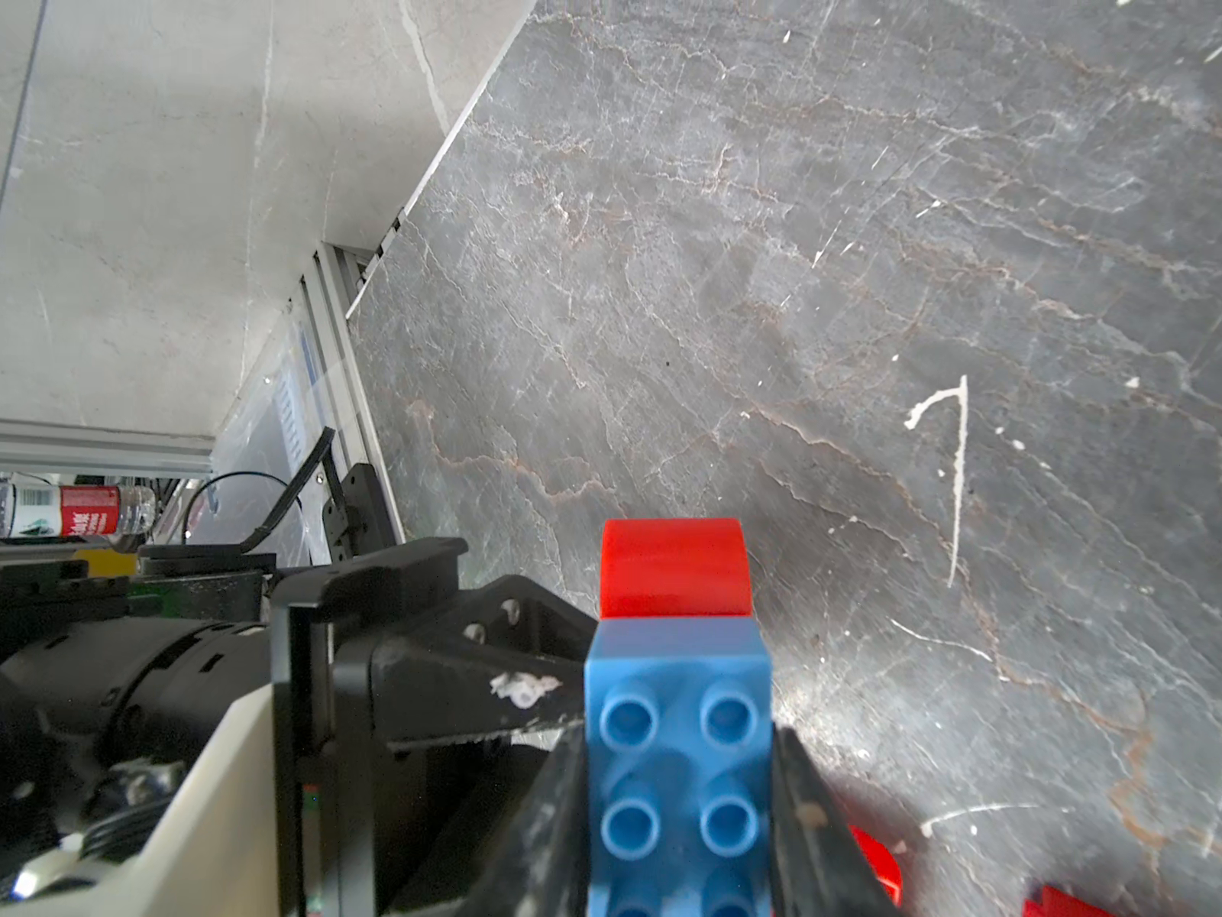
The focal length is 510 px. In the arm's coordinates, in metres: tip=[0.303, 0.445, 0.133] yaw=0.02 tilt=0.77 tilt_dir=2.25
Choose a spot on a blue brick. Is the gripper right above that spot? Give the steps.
Blue brick: at (678, 763)
Spot straight below the gripper: (691, 752)
Offset right in the picture ≈ 0.006 m, ignoring height (the point only appears left of the landing spot because of the viewpoint)
Offset up in the picture ≈ 0.005 m, ignoring height (the point only appears below the landing spot because of the viewpoint)
Picture right, in the arm's axes = (cos(yaw), sin(yaw)) = (cos(0.02), sin(0.02)) = (1.000, 0.020)
Picture up, in the arm's axes = (-sin(yaw), cos(yaw)) = (-0.020, 1.000)
Move = offset right · picture right + offset up · picture up = 0.006 · (1.000, 0.020) + 0.005 · (-0.020, 1.000) = (0.006, 0.005) m
Target = tip + move = (0.303, 0.445) + (0.006, 0.005) = (0.309, 0.450) m
Distance to move = √(0.006² + 0.005²) = 0.008 m
Lined up (within 0.02 m)? 0.008 < 0.02, so yes
